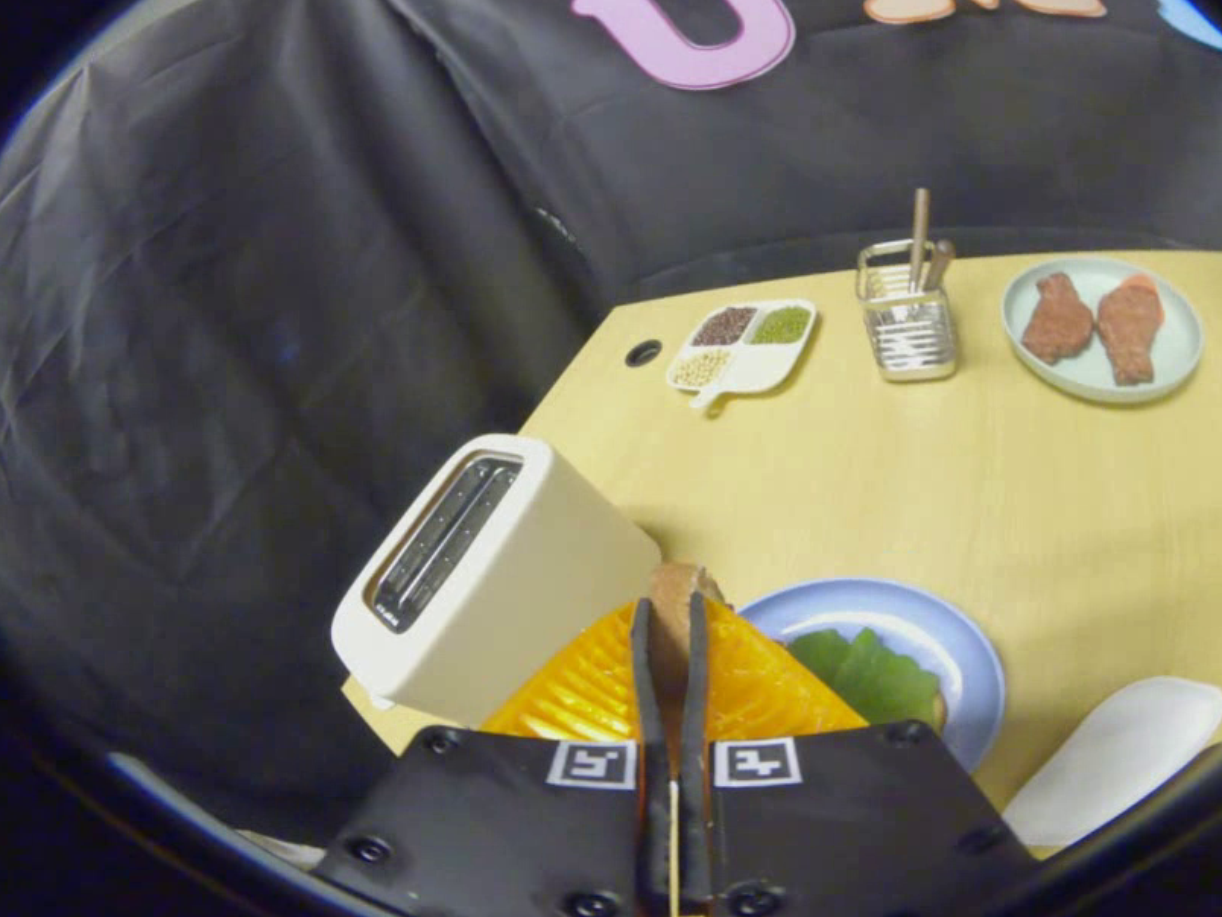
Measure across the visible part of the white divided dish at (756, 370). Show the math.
Real size ~ 17.7 cm
Edge pixels: (666, 370), (813, 328)
Apparent size = sqrt((813 - 666)**2 + (370 - 328)**2) = 153 px
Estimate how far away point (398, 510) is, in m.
0.661
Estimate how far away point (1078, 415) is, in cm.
30.3
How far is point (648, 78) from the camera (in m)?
0.594
